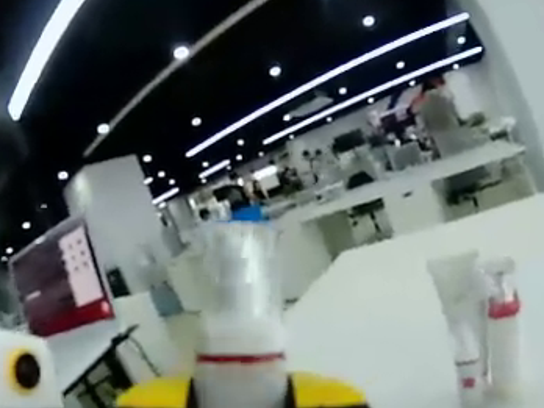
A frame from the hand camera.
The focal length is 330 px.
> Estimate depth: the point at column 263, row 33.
353.3cm.
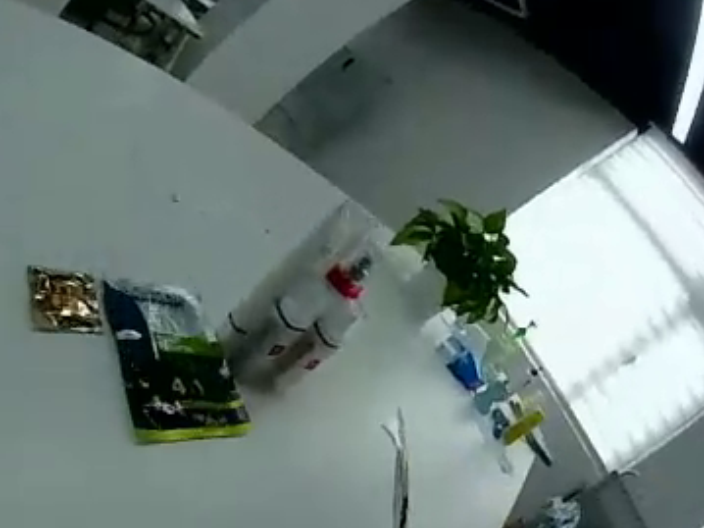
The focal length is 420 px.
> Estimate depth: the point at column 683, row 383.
182.4cm.
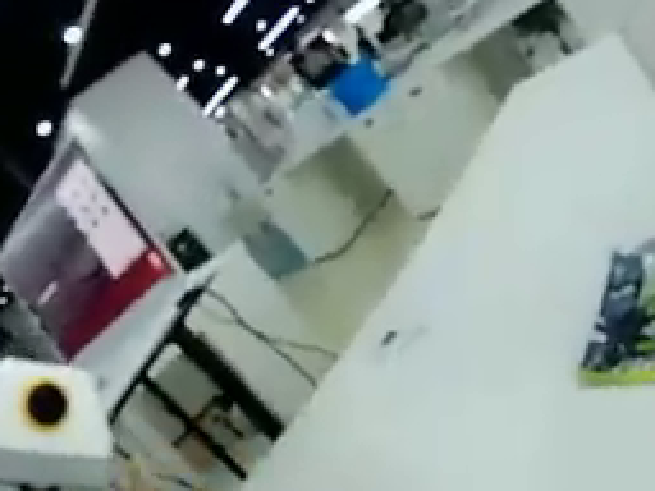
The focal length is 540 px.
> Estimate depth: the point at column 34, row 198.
68.7cm.
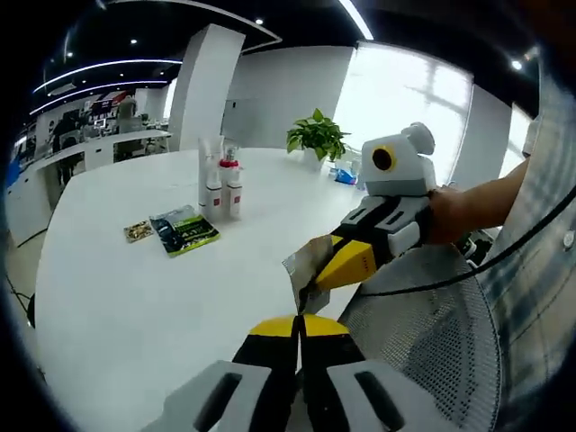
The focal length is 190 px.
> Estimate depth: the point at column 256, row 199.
54.8cm.
